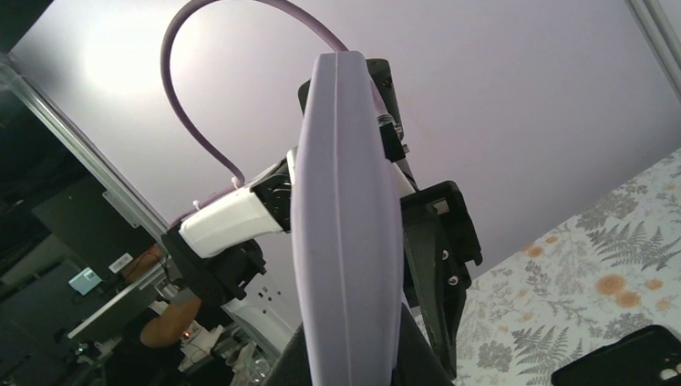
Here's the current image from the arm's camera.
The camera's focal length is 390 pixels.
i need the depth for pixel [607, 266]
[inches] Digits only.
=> 24
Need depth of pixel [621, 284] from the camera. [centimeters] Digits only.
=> 56
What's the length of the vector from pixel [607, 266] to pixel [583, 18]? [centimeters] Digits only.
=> 45
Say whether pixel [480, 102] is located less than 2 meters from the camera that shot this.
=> Yes.
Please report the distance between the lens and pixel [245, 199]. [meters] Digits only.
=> 0.39
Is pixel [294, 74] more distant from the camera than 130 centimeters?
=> No.
